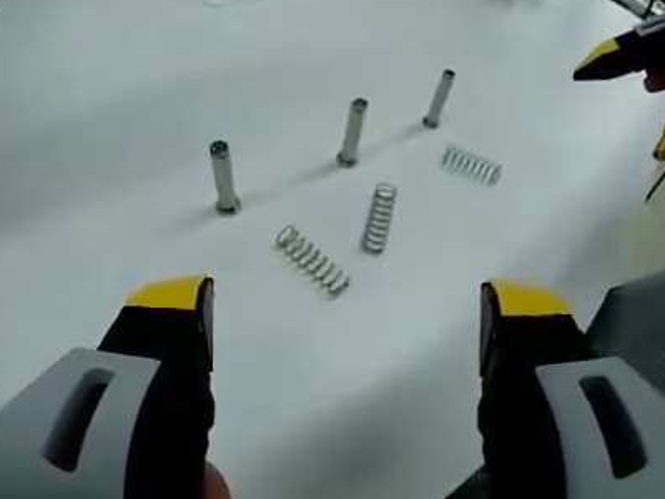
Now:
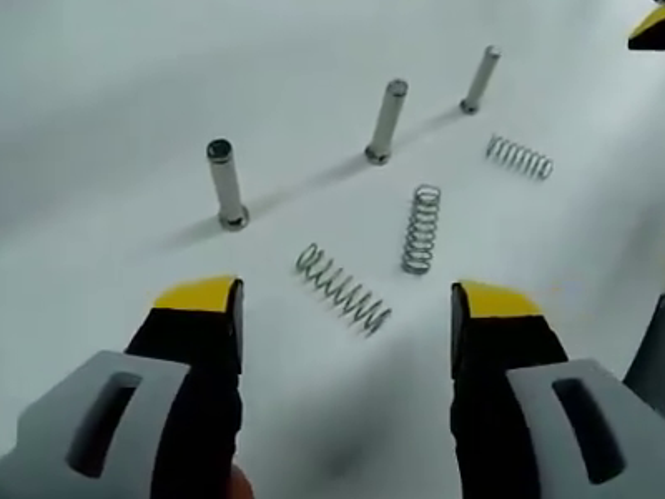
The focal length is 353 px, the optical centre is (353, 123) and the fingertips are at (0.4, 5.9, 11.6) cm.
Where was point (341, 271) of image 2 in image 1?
[312, 247]
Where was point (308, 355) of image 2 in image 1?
[285, 315]
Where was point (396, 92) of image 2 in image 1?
[358, 108]
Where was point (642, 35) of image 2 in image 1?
[587, 67]
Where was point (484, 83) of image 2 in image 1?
[443, 102]
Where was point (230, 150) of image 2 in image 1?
[226, 149]
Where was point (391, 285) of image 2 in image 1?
[352, 260]
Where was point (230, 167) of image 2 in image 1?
[226, 162]
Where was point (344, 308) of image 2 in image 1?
[314, 277]
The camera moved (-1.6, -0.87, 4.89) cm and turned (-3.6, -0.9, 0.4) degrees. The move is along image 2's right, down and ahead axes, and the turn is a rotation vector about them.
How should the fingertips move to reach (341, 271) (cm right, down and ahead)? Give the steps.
Same point in image 1: (312, 247)
Lens distortion: small
With the camera's turn undone = (312, 247) rotated by (3.6, 0.9, -0.4) degrees = (319, 223)
Shift in y = 223 − 271 = -48 px
Pixels from centre = 223 − 123 = 100 px
Depth = (focal length × move down − pixels from centre × move ahead) ÷ shift = (353 × (-0.87) − 100 × 4.89) ÷ (-48) = (-307.11 − 489) ÷ (-48) = -796.11 ÷ (-48) = 16.6 cm
Right of the camera ≈ -0.6 cm
Down from the camera ≈ 7.4 cm
From the fingertips = (right, down, depth) − fingertips = (-0.6, 7.4, 16.6) − (0.4, 5.9, 11.6) = (-1.0, 1.5, 5.0) cm
Between the fingers? no
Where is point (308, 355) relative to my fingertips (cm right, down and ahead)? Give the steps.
Same point in image 1: (285, 315)
Lens distortion: too large to triangulate
Estimated depth ≈ 13.4 cm
Right of the camera ≈ -2.0 cm
Down from the camera ≈ 10.5 cm
From the fingertips = (right, down, depth) − fingertips = (-2.0, 10.5, 13.4) − (0.4, 5.9, 11.6) = (-2.4, 4.6, 1.8) cm
Between the fingers? no
